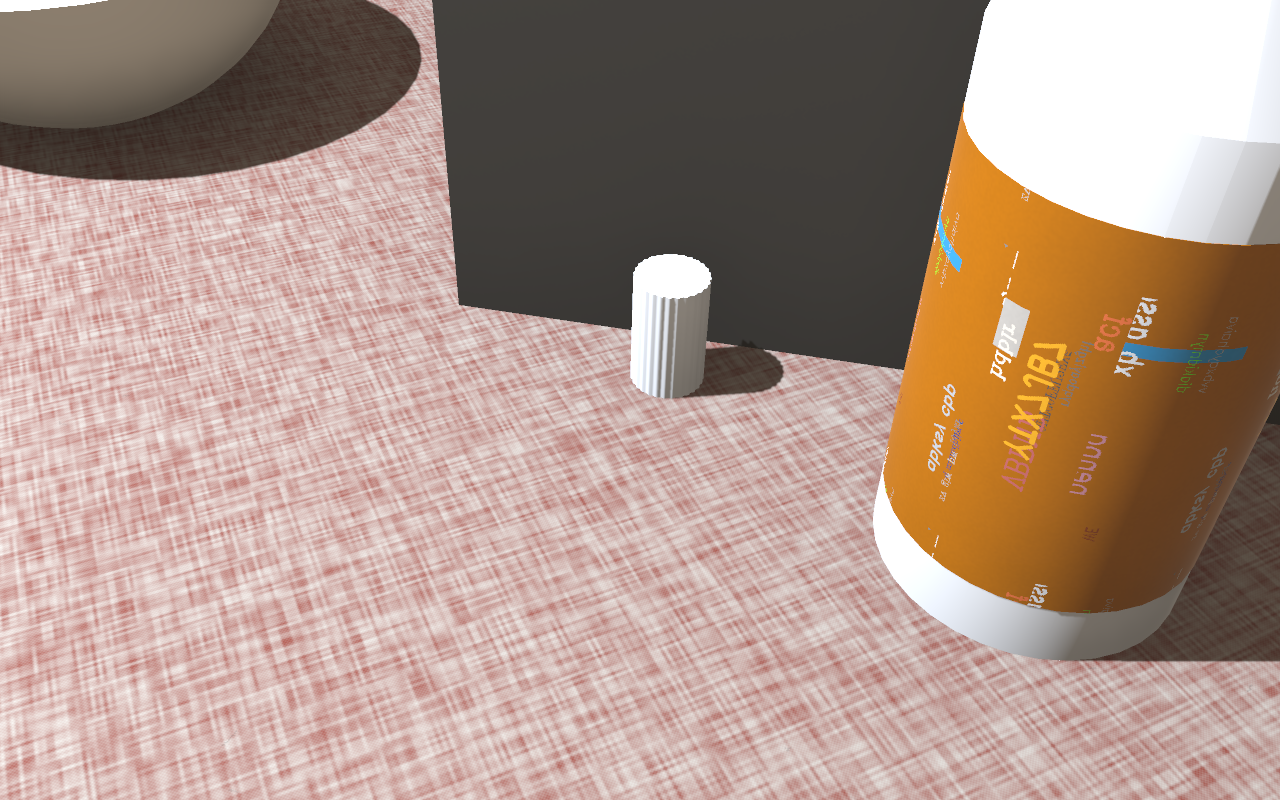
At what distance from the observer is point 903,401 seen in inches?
9.43

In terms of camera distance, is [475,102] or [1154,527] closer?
[1154,527]

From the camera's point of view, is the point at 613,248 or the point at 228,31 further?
the point at 228,31

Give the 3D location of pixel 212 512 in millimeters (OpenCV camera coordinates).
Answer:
(-95, 25, 263)

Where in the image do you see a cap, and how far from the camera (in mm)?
(669, 325), 283 mm

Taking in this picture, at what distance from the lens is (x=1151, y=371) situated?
19.0 cm

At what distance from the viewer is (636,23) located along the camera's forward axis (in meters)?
0.263

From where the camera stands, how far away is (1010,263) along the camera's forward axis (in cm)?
19.3

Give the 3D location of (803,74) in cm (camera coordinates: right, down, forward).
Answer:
(3.6, -7.2, 26.3)

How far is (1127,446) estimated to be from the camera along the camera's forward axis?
201 mm

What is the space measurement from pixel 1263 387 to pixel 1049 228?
0.049 metres

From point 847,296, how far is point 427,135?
0.171m

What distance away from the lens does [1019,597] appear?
230 mm

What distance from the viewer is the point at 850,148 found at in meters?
0.272

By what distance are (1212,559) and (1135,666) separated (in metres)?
0.040

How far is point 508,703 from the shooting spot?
0.746 ft

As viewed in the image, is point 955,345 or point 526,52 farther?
point 526,52

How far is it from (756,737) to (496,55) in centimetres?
16.3
